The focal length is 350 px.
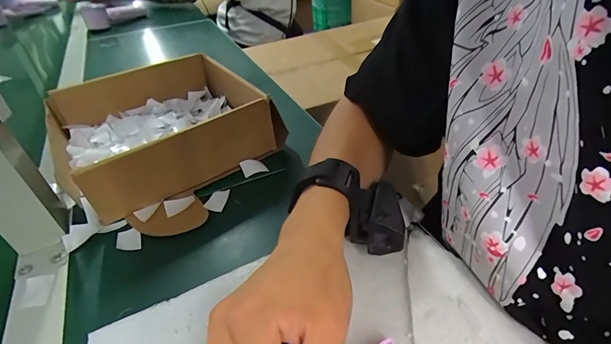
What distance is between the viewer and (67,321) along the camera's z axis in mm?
279

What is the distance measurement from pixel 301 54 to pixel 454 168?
800 mm

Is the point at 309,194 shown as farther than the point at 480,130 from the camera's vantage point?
Yes

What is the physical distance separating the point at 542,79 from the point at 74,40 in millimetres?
1038

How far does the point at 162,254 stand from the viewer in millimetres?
326

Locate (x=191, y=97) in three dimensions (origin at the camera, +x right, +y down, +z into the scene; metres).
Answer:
(-0.169, -0.111, 0.525)

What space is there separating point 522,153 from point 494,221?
46mm

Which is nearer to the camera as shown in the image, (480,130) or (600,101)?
(600,101)

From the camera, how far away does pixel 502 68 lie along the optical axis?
0.691 ft

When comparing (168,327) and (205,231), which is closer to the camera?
(168,327)

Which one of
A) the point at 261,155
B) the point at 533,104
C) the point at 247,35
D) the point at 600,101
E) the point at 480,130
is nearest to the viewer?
the point at 600,101

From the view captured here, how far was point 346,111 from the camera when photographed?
1.197 feet

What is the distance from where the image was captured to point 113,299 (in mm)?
289

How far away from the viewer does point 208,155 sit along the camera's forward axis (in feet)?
1.24

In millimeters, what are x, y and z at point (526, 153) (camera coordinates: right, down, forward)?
(135, -11, 205)

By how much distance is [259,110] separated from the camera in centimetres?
38.8

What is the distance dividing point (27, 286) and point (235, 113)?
23.4cm

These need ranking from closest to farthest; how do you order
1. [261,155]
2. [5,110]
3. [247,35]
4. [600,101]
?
1. [600,101]
2. [5,110]
3. [261,155]
4. [247,35]

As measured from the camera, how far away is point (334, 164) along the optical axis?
0.932ft

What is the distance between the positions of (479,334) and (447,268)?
0.05 meters

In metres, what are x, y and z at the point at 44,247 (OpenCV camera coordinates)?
(-0.244, 0.070, 0.340)

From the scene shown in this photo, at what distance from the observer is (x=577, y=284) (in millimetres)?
189
